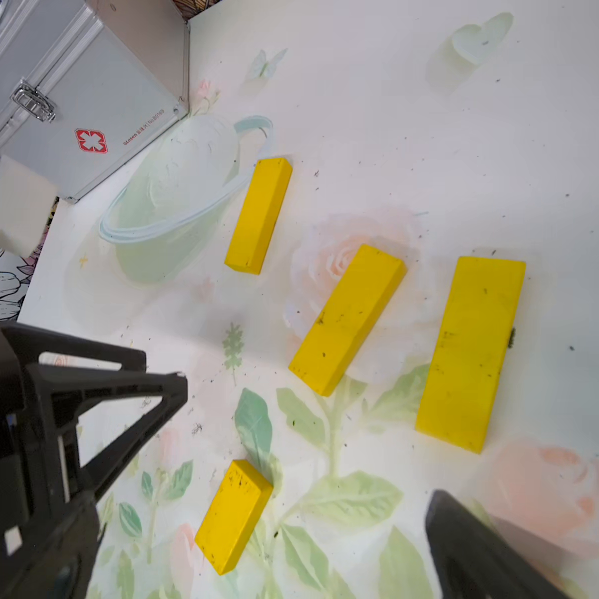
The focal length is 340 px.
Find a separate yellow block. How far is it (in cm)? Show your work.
Location: (234, 512)
Edge pixels: (210, 506), (253, 528)
Apparent span = sqrt((253 - 210)**2 + (528 - 506)**2) = 48 px
Physical span ~ 3.3 cm
Distance from the camera = focal length * physical span / apparent span = 340 * 3.3 / 48 = 23.4 cm
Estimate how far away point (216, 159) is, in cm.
35.4
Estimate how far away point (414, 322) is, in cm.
20.2
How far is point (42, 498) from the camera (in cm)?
12.9
